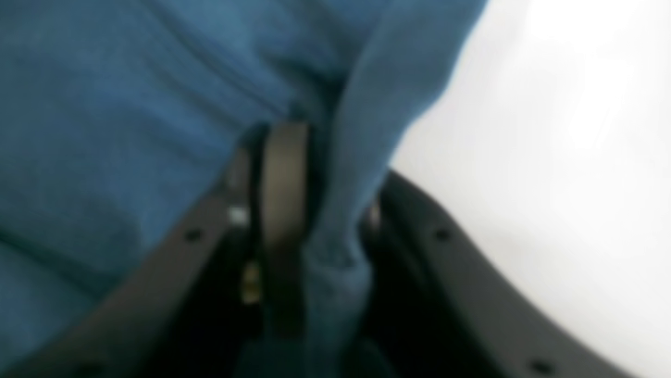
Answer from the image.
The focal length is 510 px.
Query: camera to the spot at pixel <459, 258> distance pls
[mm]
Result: Roughly 79 mm.
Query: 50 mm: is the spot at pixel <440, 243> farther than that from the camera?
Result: Yes.
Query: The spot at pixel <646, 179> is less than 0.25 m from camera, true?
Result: Yes.
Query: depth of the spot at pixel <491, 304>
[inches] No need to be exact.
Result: Roughly 3 in.
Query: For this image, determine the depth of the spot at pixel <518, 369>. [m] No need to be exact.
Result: Roughly 0.06 m.
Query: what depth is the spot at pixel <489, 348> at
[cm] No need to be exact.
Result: Roughly 6 cm.
